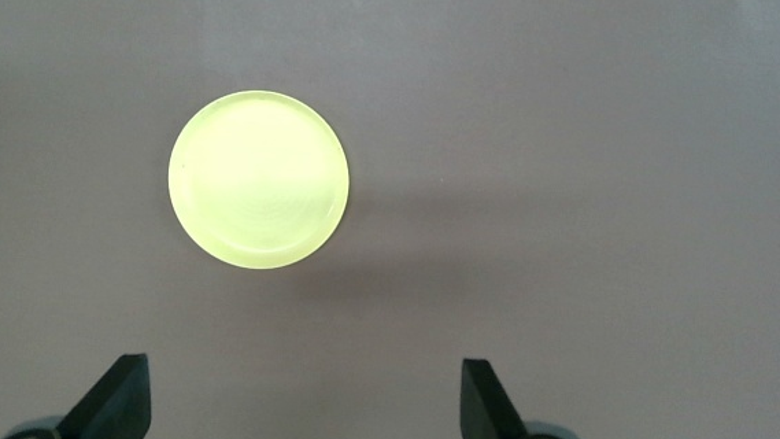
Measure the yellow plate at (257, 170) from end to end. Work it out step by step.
Physical span ~ 18.8 cm
Edge pixels: (169, 179), (348, 179)
Apparent span = 348 - 169 = 179 px
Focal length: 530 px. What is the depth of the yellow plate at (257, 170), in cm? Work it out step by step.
Depth = focal length * physical span / apparent span = 530 * 18.8 / 179 = 55.7 cm
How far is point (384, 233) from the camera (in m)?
0.57
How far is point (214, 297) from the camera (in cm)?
58.1
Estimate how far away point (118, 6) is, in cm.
54.1
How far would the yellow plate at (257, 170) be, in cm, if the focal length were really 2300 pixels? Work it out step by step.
Depth = focal length * physical span / apparent span = 2300 * 18.8 / 179 = 241.6 cm
